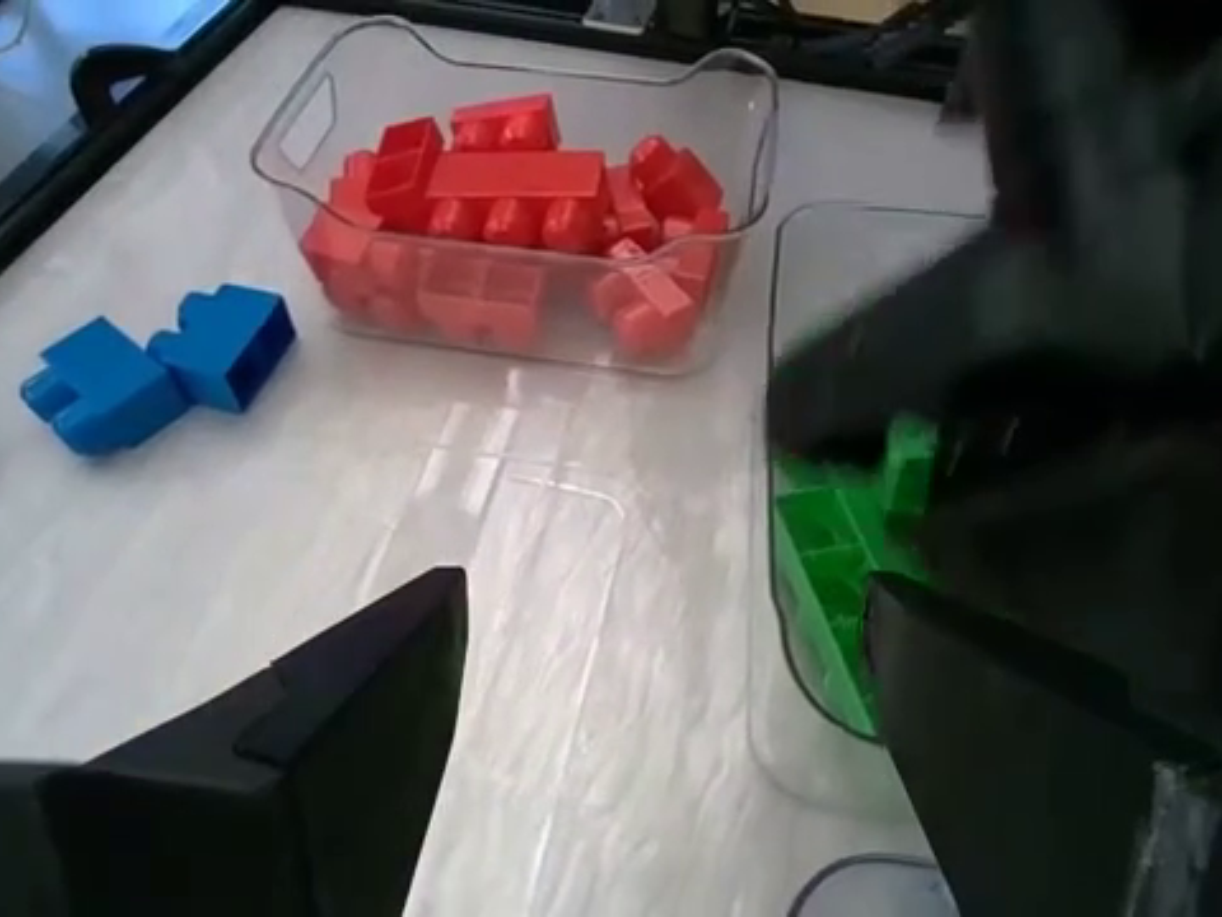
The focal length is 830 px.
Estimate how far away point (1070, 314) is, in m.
0.106
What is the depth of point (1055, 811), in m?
0.067
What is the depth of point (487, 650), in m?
0.372
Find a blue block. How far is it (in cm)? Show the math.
Position in the image: (103, 396)
Edge pixels: (53, 345), (146, 438)
Size in the image = sqrt((146 - 53)**2 + (438 - 345)**2) = 132 px
Actual size ~ 7.0 cm
Distance = focal length * actual size / size in the image = 830 * 7.0 / 132 = 44.0 cm
